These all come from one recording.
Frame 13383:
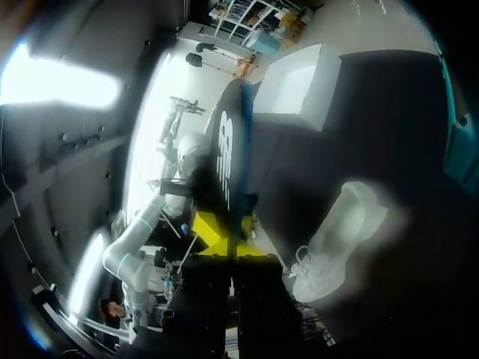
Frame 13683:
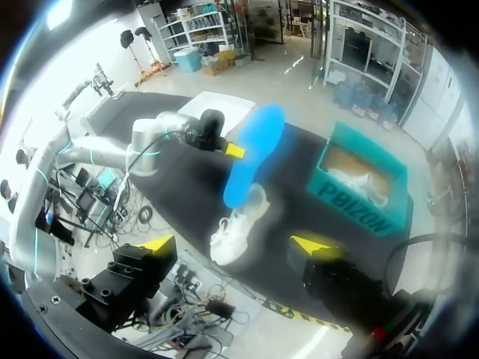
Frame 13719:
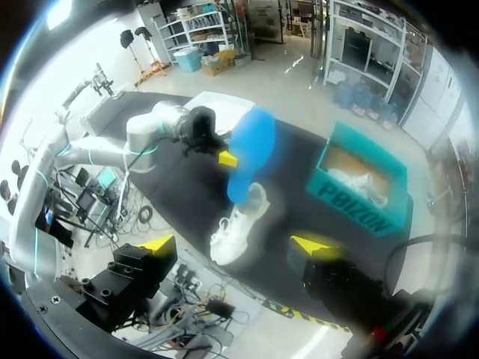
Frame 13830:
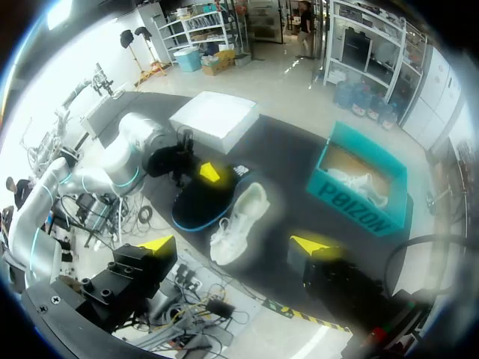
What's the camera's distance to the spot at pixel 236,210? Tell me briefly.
The depth is 48.2 cm.
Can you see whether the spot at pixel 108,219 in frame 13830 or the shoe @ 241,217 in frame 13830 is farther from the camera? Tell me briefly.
That would be the spot at pixel 108,219 in frame 13830.
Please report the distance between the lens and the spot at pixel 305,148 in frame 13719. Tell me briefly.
Around 64.9 cm.
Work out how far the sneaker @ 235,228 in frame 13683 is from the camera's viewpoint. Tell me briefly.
It's about 43.7 cm away.
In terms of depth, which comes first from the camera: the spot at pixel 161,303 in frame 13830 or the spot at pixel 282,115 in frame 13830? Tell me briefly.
That's the spot at pixel 161,303 in frame 13830.
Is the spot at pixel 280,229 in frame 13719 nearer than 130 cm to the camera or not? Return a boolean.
true
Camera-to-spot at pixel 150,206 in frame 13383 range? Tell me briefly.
Estimated at 63.5 cm.
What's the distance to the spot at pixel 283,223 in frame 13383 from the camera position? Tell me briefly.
Depth: 46.8 cm.
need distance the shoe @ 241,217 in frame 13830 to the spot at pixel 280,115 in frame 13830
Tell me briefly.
About 181.4 cm, straight-line.
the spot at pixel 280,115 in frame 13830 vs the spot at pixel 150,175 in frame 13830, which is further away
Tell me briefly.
I'd go with the spot at pixel 280,115 in frame 13830.
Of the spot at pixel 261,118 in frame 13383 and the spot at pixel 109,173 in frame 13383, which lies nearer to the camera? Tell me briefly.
The spot at pixel 261,118 in frame 13383, it seems.
